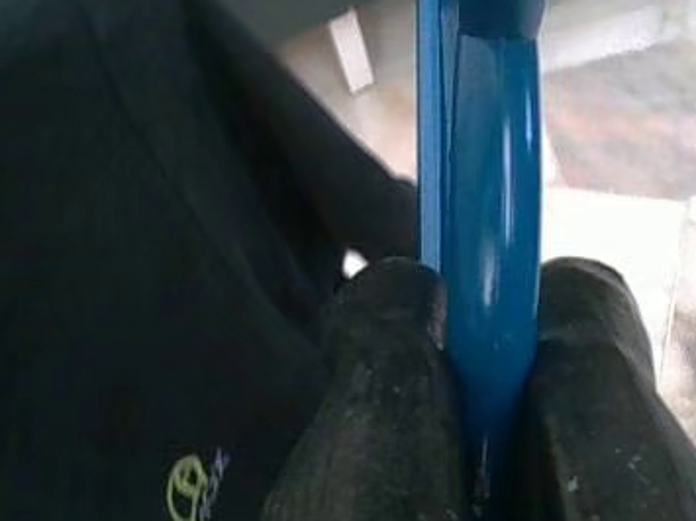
Q: What's the depth of point (463, 426) in this frame? Answer in a sentence.
A: Its depth is about 7.1 centimetres.
Q: What's the depth of point (685, 87) in this frame? Answer in a sentence.
A: Its depth is about 99.2 centimetres.
Q: What's the depth of point (632, 96) in this frame? Answer in a sentence.
A: Its depth is about 100.5 centimetres.
Q: What's the depth of point (638, 243) in this frame? Answer in a sentence.
A: Its depth is about 89.5 centimetres.
Q: What's the depth of point (398, 435) in this frame? Answer in a sentence.
A: Its depth is about 6.1 centimetres.
Q: What's the depth of point (500, 251) in this frame? Answer in a sentence.
A: Its depth is about 7.3 centimetres.
Q: Measure point (426, 371) to point (500, 251), straight line. Answer in a sentence.
A: That's roughly 1.3 centimetres.
Q: Where along the depth axis is point (426, 371), counting from the camera? Tell me briefly.
A: Maybe 7.0 centimetres.
